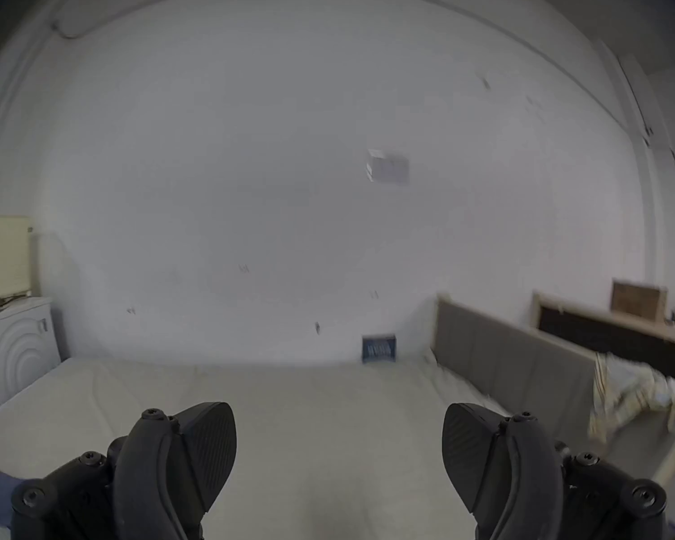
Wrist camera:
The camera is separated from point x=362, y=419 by 707 mm.
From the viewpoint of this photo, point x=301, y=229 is 1149 mm away.
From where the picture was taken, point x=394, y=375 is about 1011 mm away.
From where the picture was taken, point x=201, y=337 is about 1093 mm away.
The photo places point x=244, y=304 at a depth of 1122 mm.
